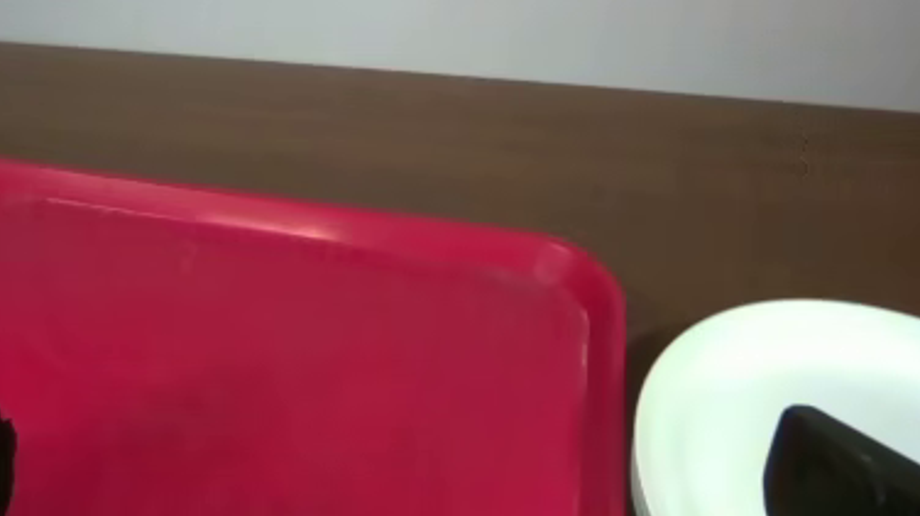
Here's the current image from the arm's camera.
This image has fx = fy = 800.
Distance from the claw tips to the red tray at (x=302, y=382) is estimated at 0.253 metres.
